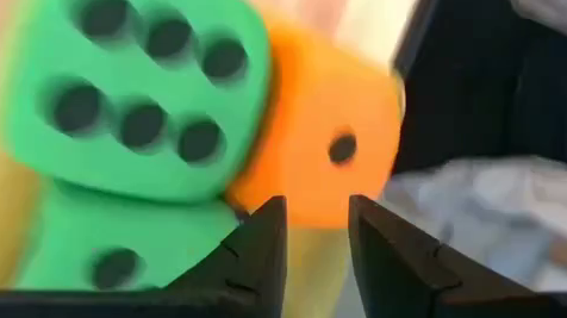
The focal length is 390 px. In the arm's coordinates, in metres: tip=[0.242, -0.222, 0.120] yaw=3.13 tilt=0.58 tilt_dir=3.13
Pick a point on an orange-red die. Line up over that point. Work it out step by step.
Orange-red die: at (318, 150)
Where the gripper would land: (247, 159)
Offset right in the picture ≈ 0.037 m
Offset up in the picture ≈ -0.007 m (measured in the arm's xy plane; from this camera angle, the point appears above the landing spot)
Picture right, in the arm's axes = (cos(yaw), sin(yaw)) = (cos(3.13), sin(3.13)) = (-1.000, 0.012)
Picture up, in the arm's axes = (-sin(yaw), cos(yaw)) = (-0.012, -1.000)
Move = offset right × picture right + offset up × picture up = 0.037 × (-1.000, 0.012) + (-0.007) × (-0.012, -1.000) = (-0.037, 0.007) m
New position = tip + move = (0.242, -0.222) + (-0.037, 0.007) = (0.205, -0.215) m
Length of the move = √((-0.037)² + 0.007²) = 0.038 m
Lined up already (within 0.02 m)? 0.038 ≥ 0.02, so no
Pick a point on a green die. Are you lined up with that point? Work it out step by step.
Green die: at (134, 85)
Where the gripper would land: (247, 159)
Offset right in the picture ≈ -0.035 m
Offset up in the picture ≈ 0.032 m
Picture right, in the arm's axes = (cos(yaw), sin(yaw)) = (cos(3.13), sin(3.13)) = (-1.000, 0.012)
Picture up, in the arm's axes = (-sin(yaw), cos(yaw)) = (-0.012, -1.000)
Move = offset right × picture right + offset up × picture up = -0.035 × (-1.000, 0.012) + 0.032 × (-0.012, -1.000) = (0.035, -0.032) m
New position = tip + move = (0.242, -0.222) + (0.035, -0.032) = (0.277, -0.254) m
Length of the move = √(0.035² + (-0.032)²) = 0.047 m
Lined up (within 0.02 m)? 0.047 ≥ 0.02, so no
